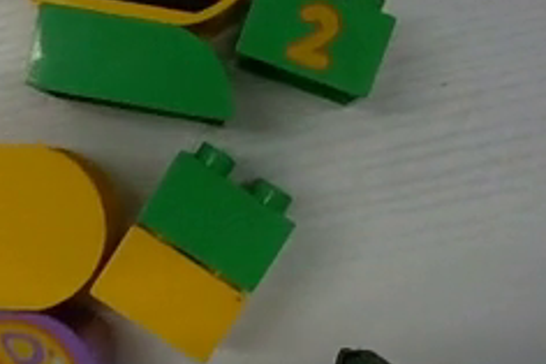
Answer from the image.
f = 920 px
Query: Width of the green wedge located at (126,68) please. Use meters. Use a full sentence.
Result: The green wedge located at (126,68) measures 0.019 m across.
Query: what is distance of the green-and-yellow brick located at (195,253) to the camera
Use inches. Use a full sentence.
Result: The depth of the green-and-yellow brick located at (195,253) is 8.1 in.
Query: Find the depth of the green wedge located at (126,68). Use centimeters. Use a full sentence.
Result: In this image, the depth of the green wedge located at (126,68) is roughly 20.4 cm.
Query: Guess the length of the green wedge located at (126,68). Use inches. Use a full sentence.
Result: A ruler laid along the green wedge located at (126,68) would read about 1.7 in.
